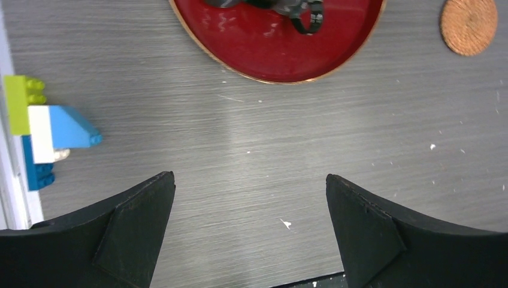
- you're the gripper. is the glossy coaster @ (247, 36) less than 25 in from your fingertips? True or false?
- true
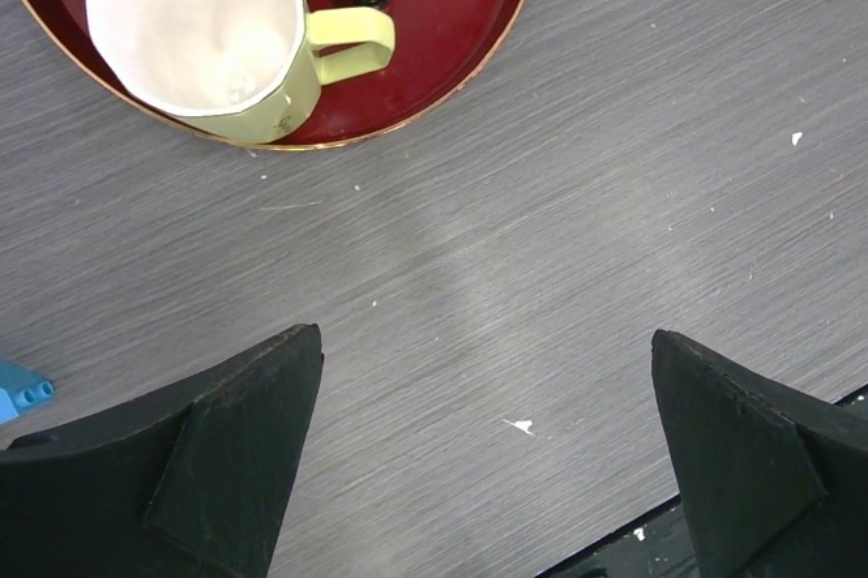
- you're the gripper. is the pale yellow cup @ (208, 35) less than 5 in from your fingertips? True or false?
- false
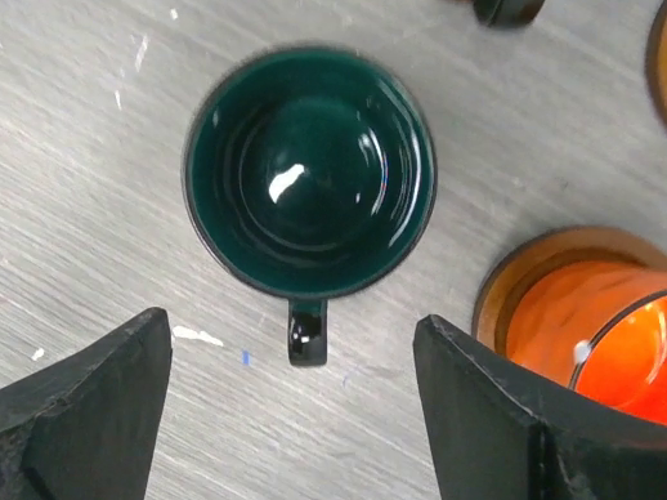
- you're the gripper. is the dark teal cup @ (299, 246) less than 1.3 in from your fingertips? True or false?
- false
